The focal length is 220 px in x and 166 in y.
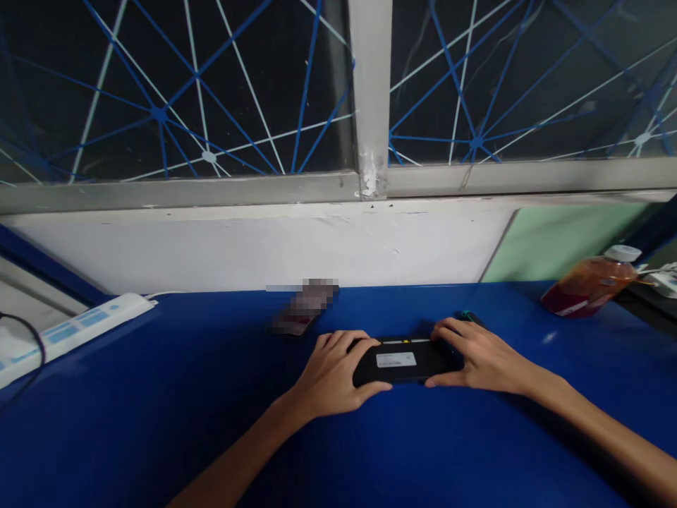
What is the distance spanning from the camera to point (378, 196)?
16.17 inches

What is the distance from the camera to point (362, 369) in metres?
0.308

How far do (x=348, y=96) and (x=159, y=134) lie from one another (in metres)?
0.317

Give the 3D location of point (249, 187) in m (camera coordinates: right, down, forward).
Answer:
(-0.167, -0.166, 0.425)

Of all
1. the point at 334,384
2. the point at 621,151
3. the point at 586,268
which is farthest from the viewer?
the point at 621,151

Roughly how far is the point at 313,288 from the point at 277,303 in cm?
7.5

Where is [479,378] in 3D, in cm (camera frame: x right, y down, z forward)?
(17.1, 19.8, 25.2)

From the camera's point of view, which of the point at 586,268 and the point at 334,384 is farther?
the point at 586,268

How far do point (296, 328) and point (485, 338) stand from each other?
0.978 ft

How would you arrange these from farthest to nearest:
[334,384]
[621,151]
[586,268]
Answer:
[621,151]
[586,268]
[334,384]

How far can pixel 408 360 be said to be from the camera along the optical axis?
1.038ft

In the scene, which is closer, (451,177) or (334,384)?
(334,384)

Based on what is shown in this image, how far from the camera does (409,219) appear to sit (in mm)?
372

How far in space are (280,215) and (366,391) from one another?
0.361 metres

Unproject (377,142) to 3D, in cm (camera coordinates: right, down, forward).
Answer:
(6.5, -24.1, 34.3)

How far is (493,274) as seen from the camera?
0.470 meters

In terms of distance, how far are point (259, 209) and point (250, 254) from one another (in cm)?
11.4

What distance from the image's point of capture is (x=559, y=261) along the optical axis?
42.6cm

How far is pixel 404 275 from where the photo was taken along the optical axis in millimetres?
480

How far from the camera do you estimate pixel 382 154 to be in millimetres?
357

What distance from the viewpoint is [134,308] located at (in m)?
0.502

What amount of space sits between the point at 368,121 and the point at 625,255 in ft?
1.495
